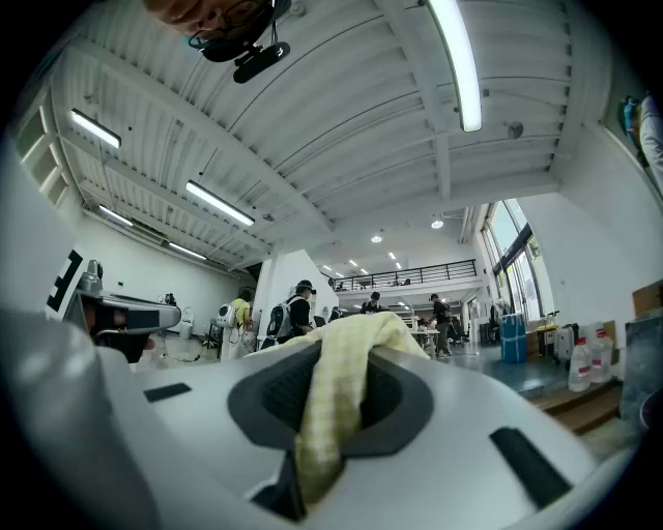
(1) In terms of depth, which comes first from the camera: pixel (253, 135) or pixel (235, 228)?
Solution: pixel (253, 135)
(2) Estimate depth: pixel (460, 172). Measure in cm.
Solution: about 156 centimetres
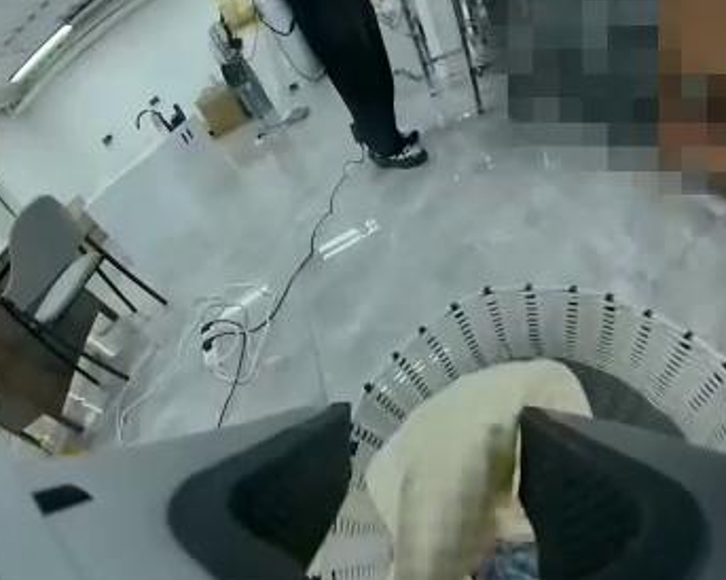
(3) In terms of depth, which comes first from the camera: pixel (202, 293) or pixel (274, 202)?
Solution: pixel (202, 293)
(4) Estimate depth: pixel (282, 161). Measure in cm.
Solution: about 239 centimetres
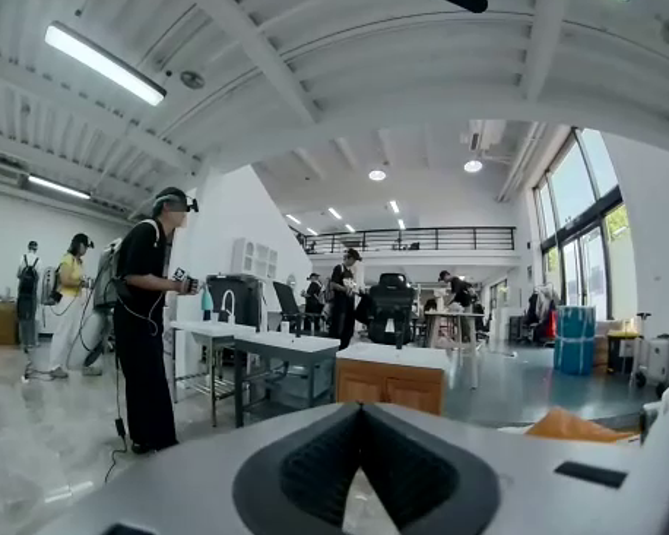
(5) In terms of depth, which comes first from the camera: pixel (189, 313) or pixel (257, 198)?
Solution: pixel (189, 313)
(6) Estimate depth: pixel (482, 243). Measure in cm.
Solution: about 543 centimetres
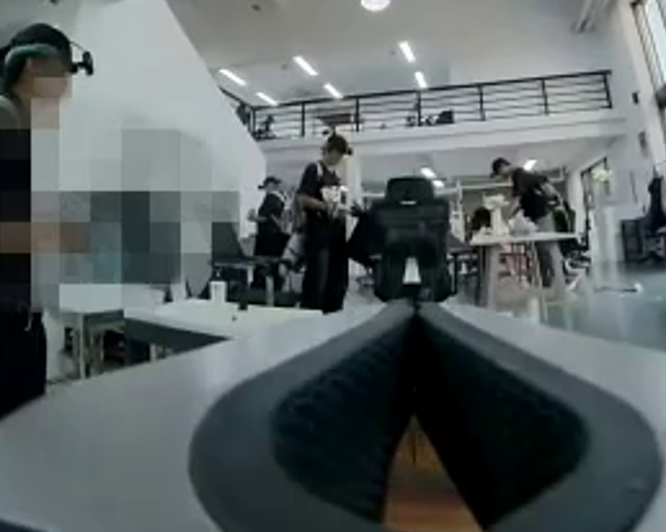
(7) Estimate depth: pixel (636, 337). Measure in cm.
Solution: about 231 centimetres
